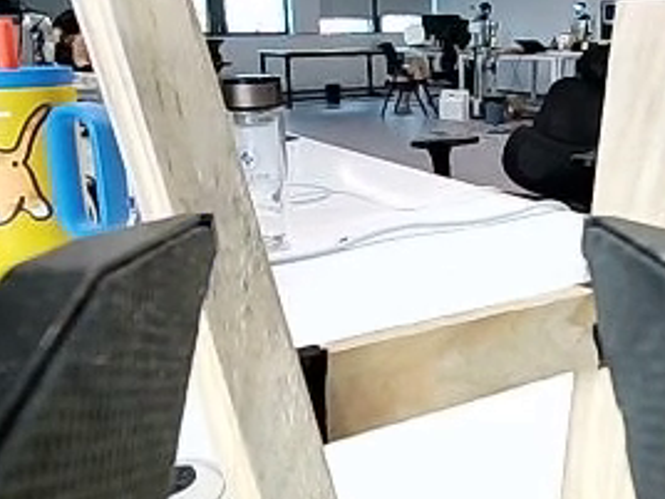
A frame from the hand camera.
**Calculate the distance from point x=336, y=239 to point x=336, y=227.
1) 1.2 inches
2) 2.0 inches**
2) 2.0 inches

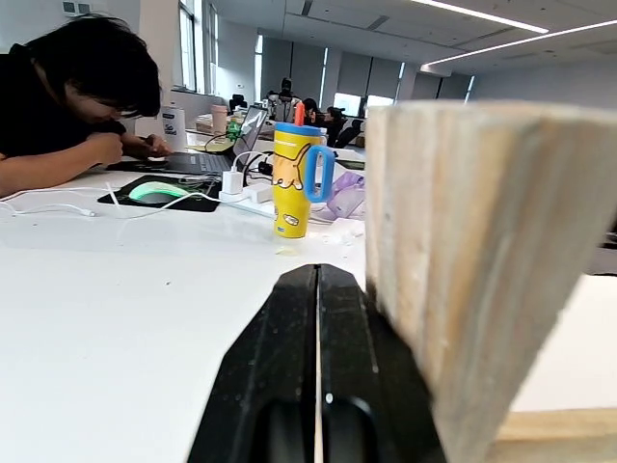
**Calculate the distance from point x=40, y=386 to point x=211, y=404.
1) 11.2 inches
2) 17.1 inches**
1) 11.2 inches

